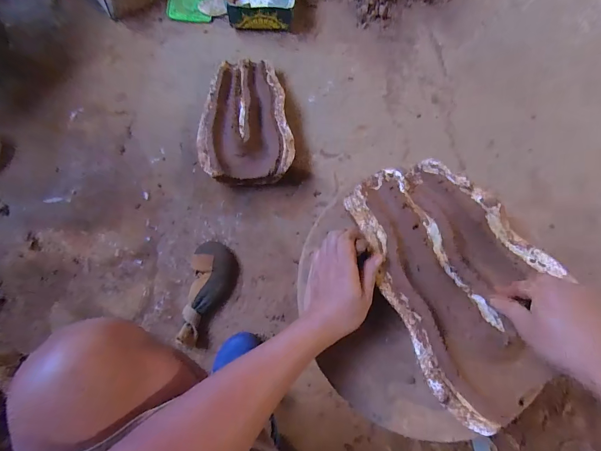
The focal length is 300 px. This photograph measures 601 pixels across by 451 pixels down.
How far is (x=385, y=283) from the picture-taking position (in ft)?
1.374

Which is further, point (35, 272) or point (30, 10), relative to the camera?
point (30, 10)

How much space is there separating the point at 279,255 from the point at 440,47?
778mm

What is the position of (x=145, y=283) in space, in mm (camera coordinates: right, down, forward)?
(-365, 138, 711)

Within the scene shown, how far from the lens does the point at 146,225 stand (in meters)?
0.744

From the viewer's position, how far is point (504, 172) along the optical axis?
2.701 feet

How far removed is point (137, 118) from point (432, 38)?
88.0 centimetres

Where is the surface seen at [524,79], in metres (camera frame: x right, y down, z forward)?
(0.656, -0.429, 0.882)

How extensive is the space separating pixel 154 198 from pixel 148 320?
0.291m

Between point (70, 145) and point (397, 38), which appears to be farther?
point (397, 38)

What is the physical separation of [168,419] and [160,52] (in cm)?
91.0

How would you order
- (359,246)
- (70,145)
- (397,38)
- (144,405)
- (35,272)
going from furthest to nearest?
(397,38) > (70,145) > (35,272) > (359,246) > (144,405)

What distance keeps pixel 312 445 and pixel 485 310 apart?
0.485m

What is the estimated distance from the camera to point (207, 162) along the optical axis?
2.340 ft

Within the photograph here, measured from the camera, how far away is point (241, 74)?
79.1 cm

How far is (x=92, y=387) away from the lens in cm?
29.0

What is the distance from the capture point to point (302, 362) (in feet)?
1.178

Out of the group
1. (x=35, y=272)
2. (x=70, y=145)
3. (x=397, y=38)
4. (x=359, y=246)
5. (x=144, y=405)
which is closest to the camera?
(x=144, y=405)

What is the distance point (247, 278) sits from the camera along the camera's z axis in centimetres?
72.2

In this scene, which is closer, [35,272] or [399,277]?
[399,277]

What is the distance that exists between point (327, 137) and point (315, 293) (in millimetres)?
527

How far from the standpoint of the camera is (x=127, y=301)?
2.292 ft

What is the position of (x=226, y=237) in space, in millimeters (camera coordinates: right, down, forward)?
(-183, 30, 744)
